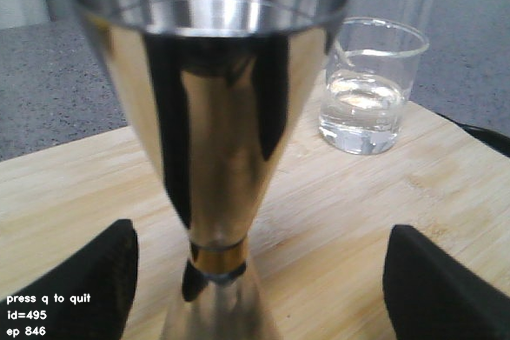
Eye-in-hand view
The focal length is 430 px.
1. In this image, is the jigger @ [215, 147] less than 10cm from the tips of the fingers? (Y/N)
Y
